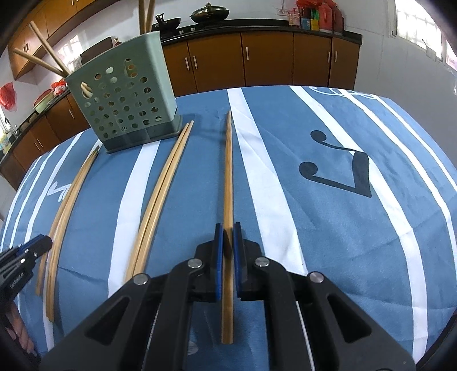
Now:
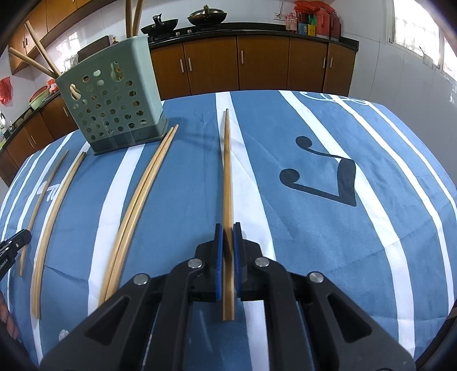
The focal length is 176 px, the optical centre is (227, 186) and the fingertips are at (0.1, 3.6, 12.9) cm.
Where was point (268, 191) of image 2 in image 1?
[288, 182]
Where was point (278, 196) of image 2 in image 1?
[299, 188]
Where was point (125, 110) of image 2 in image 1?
[140, 106]
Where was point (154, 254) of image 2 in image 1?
[178, 249]
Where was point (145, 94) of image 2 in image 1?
[160, 90]
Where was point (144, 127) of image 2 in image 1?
[159, 123]
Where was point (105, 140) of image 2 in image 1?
[118, 138]
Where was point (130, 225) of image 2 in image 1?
[151, 222]
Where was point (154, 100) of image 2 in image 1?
[169, 96]
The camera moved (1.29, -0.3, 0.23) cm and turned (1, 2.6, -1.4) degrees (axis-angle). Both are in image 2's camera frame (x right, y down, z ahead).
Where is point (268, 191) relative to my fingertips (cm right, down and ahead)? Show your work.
In image 1: (288, 182)
Lens distortion: too large to triangulate
Depth ≈ 15.7 cm
Right of the camera = (x - centre x) * depth / focal length = (268 - 227) * 15.7 / 176 = 3.7 cm
Down from the camera = (y - centre y) * depth / focal length = (191 - 186) * 15.7 / 176 = 0.4 cm
Offset = (right, down, depth) - fingertips = (3.7, 0.4, 15.7) - (0.1, 3.6, 12.9) = (3.6, -3.2, 2.8) cm
Between the fingers? no
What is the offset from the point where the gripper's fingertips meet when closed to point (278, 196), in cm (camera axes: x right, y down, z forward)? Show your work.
In image 1: (299, 188)
Lens distortion: too large to triangulate
Depth ≈ 15.2 cm
Right of the camera = (x - centre x) * depth / focal length = (278 - 227) * 15.2 / 176 = 4.4 cm
Down from the camera = (y - centre y) * depth / focal length = (196 - 186) * 15.2 / 176 = 0.9 cm
Offset = (right, down, depth) - fingertips = (4.4, 0.9, 15.2) - (0.1, 3.6, 12.9) = (4.3, -2.7, 2.3) cm
Between the fingers? no
